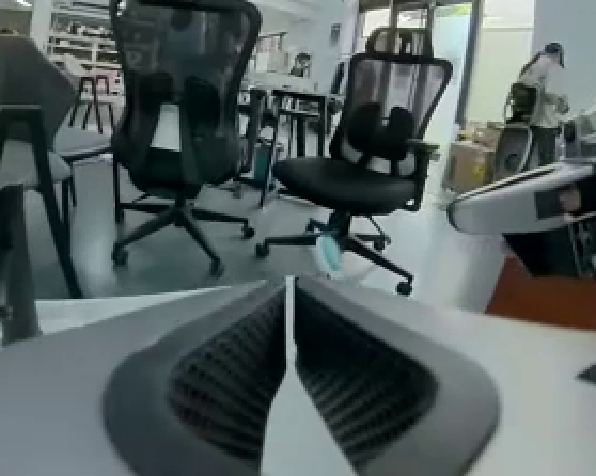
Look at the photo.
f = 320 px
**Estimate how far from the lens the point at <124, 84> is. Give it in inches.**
37.0 inches.

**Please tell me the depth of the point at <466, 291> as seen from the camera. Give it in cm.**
146.4 centimeters.

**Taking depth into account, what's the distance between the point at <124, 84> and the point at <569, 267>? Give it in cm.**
121.6 centimeters.

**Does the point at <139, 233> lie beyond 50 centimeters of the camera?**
Yep.

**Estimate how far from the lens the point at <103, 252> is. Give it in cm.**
124.0 centimeters.

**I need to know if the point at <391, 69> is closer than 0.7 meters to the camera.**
Nope.

